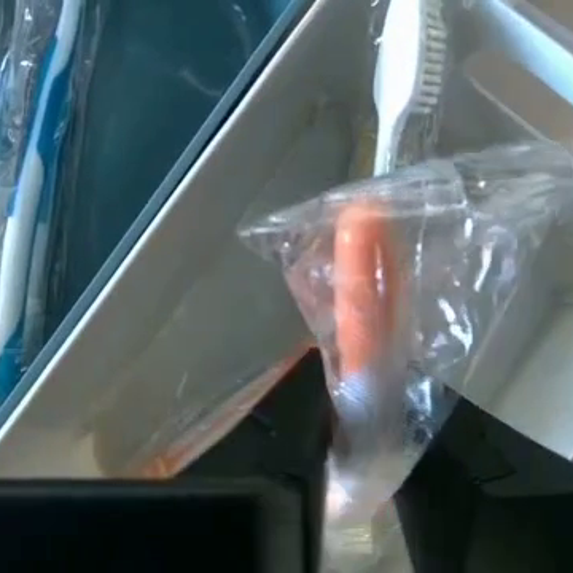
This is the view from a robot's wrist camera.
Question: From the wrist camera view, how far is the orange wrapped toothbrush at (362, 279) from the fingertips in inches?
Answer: 1.4

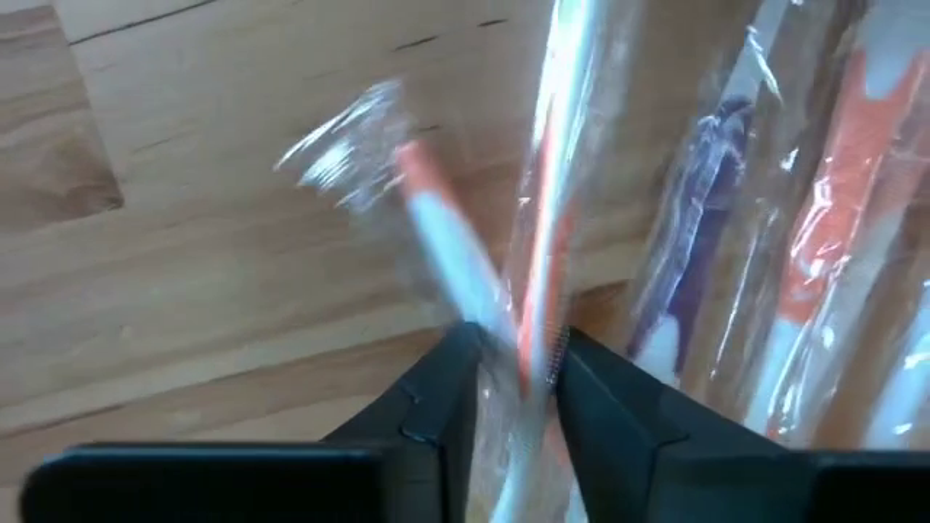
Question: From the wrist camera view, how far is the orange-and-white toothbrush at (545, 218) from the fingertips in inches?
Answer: 1.2

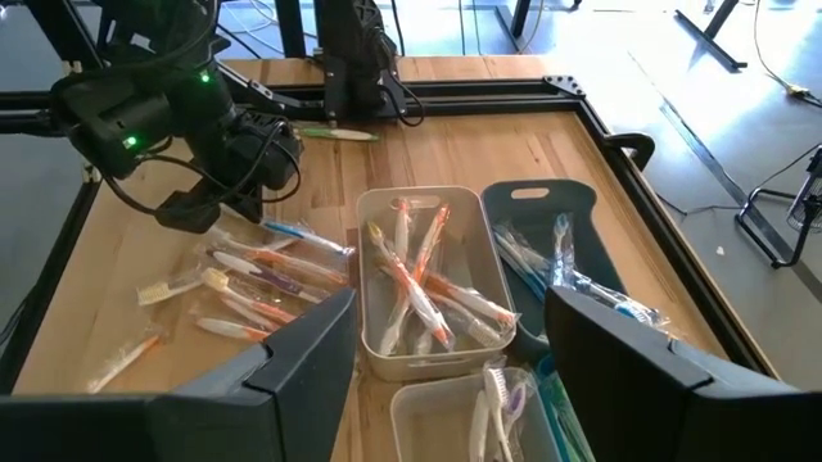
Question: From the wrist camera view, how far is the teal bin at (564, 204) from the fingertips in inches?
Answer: 17.0

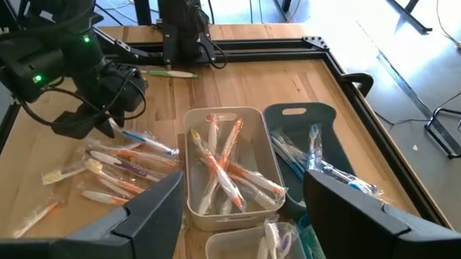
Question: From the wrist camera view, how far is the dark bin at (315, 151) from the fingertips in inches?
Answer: 14.8

